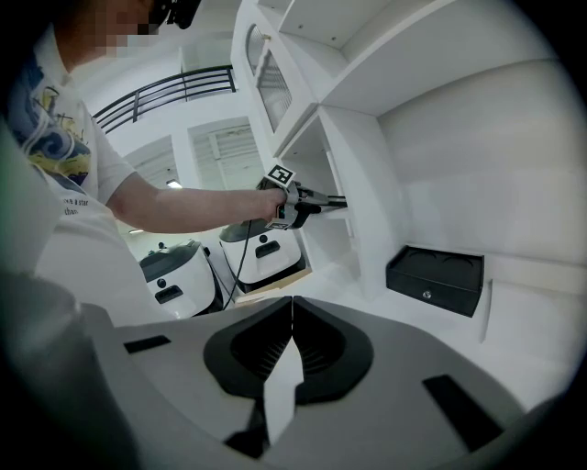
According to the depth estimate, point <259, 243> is 33 inches from the camera.
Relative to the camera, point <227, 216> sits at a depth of 11 inches.
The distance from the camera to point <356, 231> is 11 inches.
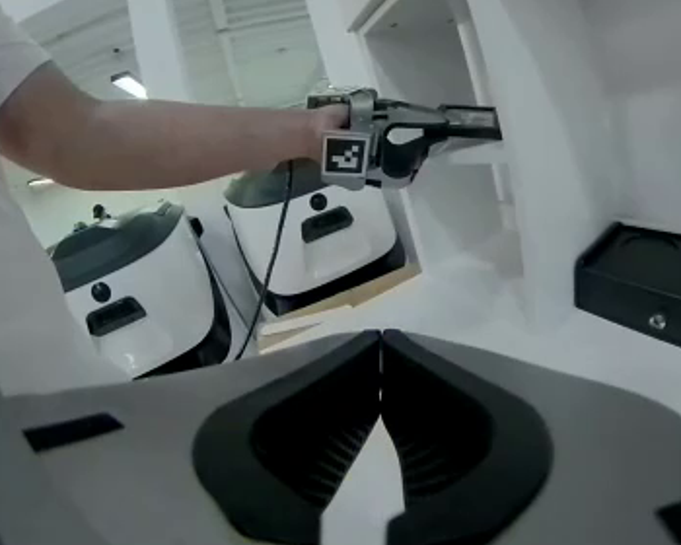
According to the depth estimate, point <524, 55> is 8 inches from the camera.
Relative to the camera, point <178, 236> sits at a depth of 32 inches.
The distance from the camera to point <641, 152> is 10 inches.
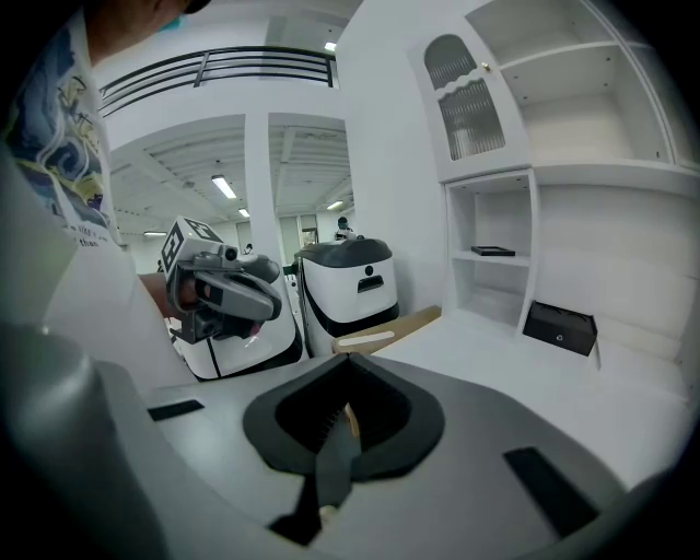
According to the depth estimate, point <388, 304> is 36 inches from the camera.
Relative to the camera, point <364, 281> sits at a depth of 32 inches.
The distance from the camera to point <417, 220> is 35 inches.
